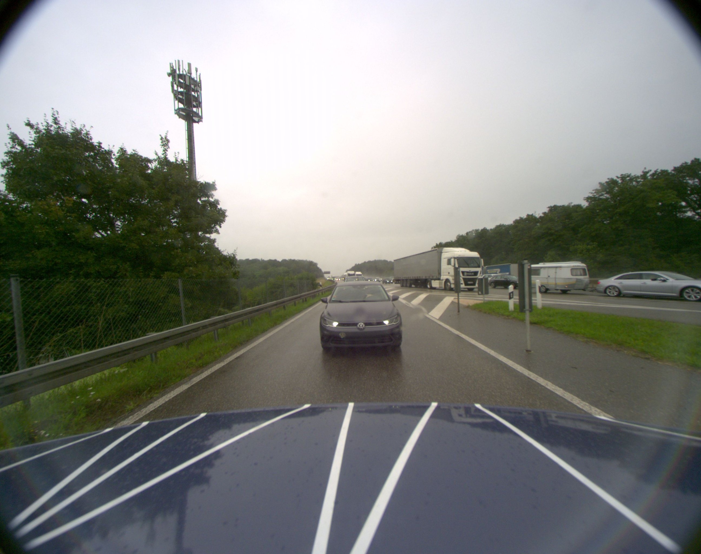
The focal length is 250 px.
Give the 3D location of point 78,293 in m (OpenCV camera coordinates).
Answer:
(-6.57, 0.33, 5.92)

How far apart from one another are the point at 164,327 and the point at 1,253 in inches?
166

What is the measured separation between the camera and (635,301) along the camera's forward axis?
11.9 metres

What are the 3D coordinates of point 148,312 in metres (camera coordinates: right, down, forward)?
(-5.89, 0.93, 7.13)

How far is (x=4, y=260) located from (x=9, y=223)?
982 millimetres

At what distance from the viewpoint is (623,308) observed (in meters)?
9.23

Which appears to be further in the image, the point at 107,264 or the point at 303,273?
the point at 303,273

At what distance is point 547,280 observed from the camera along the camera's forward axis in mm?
16985

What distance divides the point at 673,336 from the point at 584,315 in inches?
86.6

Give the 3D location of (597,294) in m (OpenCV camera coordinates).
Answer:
(14.06, 0.85, 14.09)

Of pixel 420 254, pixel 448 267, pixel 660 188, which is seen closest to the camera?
pixel 448 267

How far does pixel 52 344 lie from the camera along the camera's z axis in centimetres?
538

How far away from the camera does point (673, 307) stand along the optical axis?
9278 millimetres

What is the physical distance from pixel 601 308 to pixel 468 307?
15.2ft

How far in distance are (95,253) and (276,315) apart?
649cm

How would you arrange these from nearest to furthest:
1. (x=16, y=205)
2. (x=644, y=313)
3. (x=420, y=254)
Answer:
(x=16, y=205), (x=644, y=313), (x=420, y=254)

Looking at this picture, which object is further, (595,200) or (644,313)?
(595,200)

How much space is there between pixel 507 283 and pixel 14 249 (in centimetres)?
3116

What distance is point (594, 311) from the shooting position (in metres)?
8.64

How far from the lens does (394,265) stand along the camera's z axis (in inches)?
1438

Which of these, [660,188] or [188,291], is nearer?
[188,291]

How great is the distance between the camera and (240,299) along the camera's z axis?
959 centimetres

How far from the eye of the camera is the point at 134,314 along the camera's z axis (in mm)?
6525
